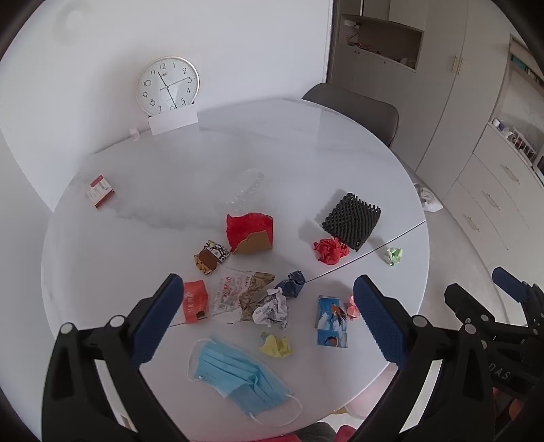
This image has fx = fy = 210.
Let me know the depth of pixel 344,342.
Around 26.5 centimeters.
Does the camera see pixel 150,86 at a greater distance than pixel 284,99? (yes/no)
no
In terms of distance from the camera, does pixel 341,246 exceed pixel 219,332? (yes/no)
yes
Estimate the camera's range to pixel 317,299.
Pixel 317,299 sits about 34.8 centimeters away.
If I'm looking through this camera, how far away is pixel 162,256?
That's 39.5 centimeters.
